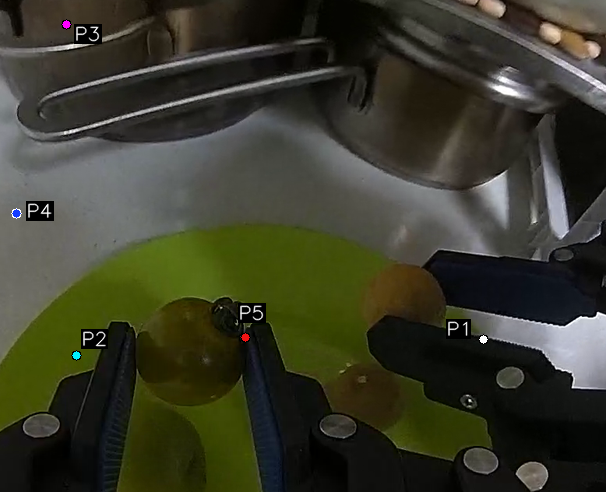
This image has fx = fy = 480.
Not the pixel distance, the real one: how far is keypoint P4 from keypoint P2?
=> Approx. 3.6 inches.
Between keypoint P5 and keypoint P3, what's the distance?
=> Approx. 6.1 inches.
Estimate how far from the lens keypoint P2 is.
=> Approx. 6.5 inches.
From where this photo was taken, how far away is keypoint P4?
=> Approx. 8.2 inches.
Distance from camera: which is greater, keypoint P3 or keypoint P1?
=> Keypoint P3.
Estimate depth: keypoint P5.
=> Approx. 4.7 inches.
